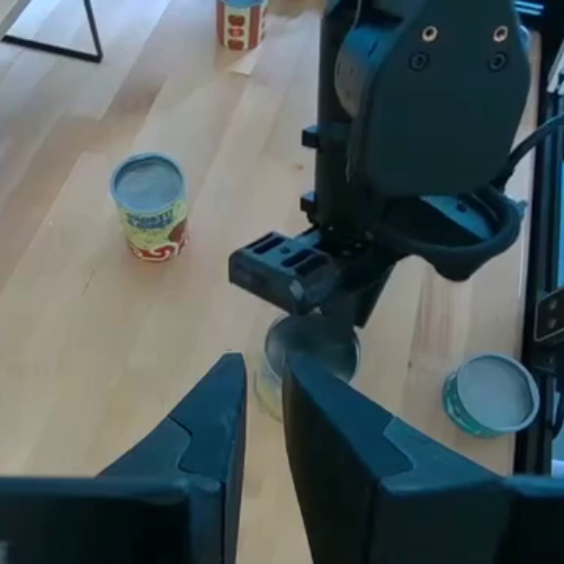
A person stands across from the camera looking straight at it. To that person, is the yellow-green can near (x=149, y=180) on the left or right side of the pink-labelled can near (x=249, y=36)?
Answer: right
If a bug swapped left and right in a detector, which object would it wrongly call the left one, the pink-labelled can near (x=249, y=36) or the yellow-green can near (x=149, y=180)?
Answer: the pink-labelled can
